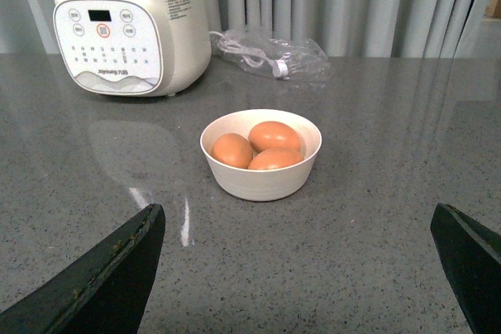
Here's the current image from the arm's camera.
1. From the wrist camera view, how far is the top egg located at [269, 135] from the fingertips in cm? Round it.
25 centimeters, roughly.
2. Need depth of the white bowl located at [246, 184] from the camera. Use cm. Round it.
Estimated at 30 centimeters.
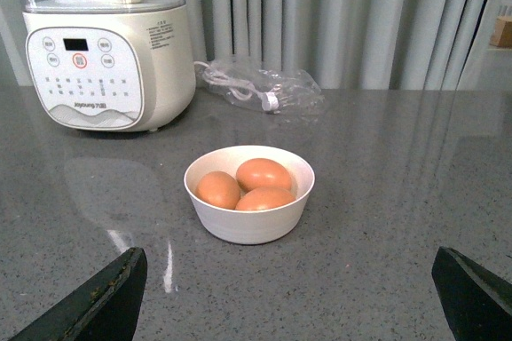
3. From the wrist camera view, how far is the white bowl located at [248, 227] from the fingertips in cm? Round it.
19 centimeters, roughly.
4. Need depth of the top egg located at [258, 171] from the camera. Use cm. Round it.
Estimated at 35 centimeters.
